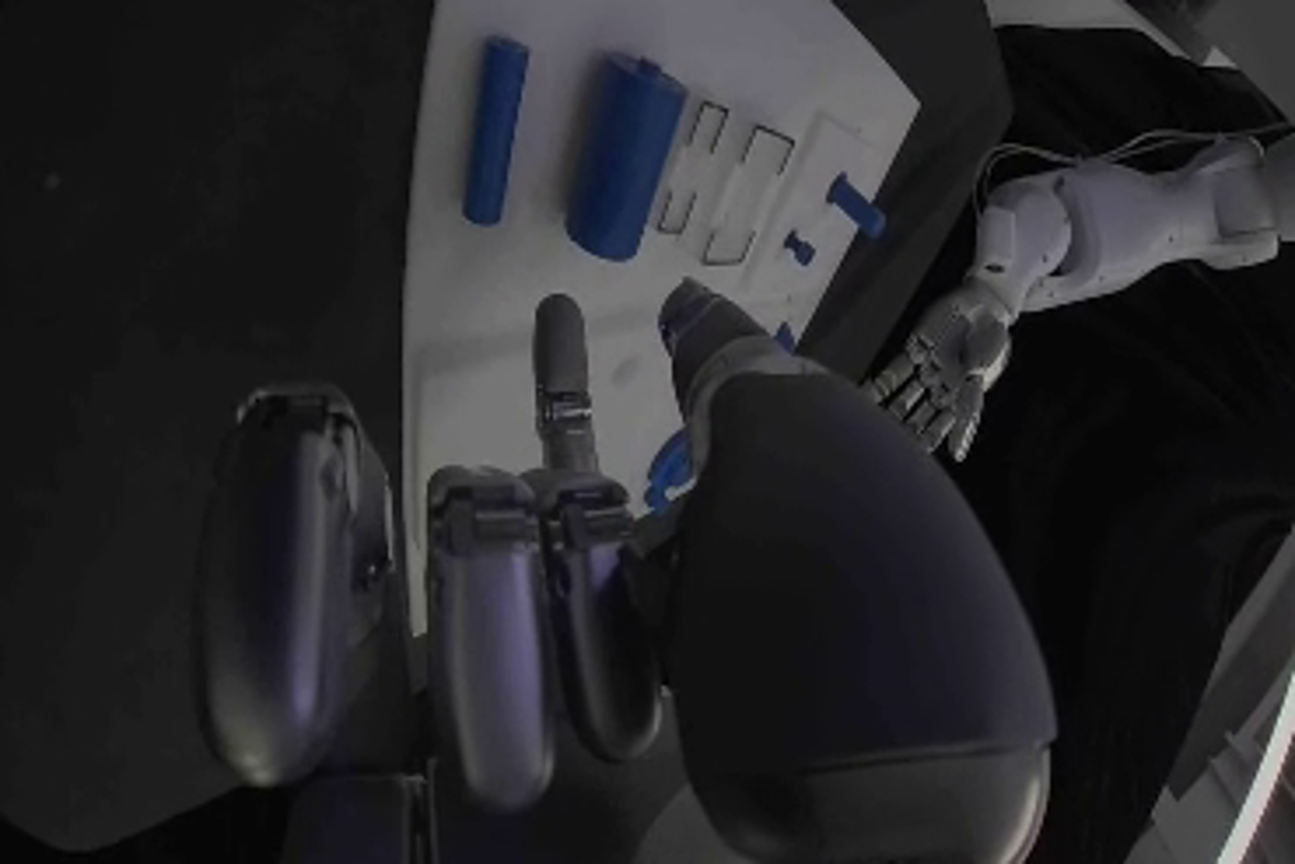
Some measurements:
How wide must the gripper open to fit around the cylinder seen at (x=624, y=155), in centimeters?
That'd be about 3 cm.
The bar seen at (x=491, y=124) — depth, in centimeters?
13 cm or so.
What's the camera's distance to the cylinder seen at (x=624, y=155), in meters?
It's about 0.16 m away.
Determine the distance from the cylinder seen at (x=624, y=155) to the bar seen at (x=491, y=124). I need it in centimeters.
Approximately 5 cm.
